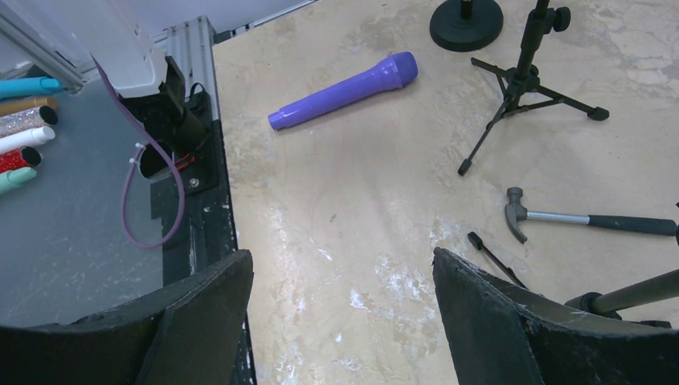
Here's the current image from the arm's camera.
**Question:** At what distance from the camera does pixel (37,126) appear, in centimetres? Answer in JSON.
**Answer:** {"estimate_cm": 64.7}

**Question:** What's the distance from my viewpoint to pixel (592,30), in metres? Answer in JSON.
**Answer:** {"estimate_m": 0.491}

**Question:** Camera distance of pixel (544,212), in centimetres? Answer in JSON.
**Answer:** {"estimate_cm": 40.7}

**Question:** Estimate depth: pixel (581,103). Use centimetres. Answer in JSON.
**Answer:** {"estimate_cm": 43.2}

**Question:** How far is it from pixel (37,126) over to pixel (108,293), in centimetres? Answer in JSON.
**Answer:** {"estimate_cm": 39.3}

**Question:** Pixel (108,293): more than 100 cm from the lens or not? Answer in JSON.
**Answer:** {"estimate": false}

